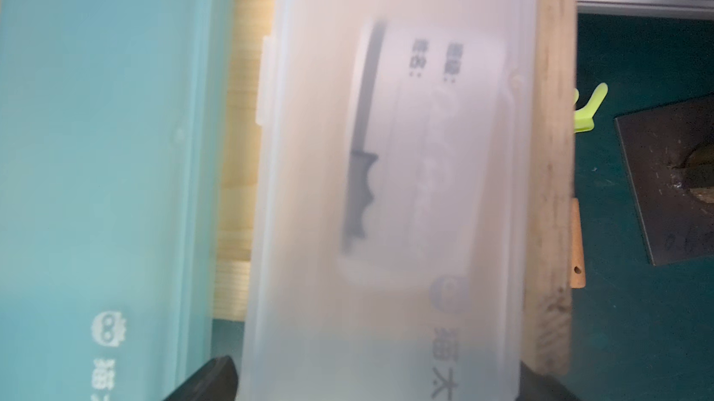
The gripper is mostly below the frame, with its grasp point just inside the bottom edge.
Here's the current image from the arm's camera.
* **the outer frosted case located at 369,29 approach depth from the gripper tips:** 3.5 cm
* **TCP vertical move in camera frame for the outer frosted case located at 369,29:** Up
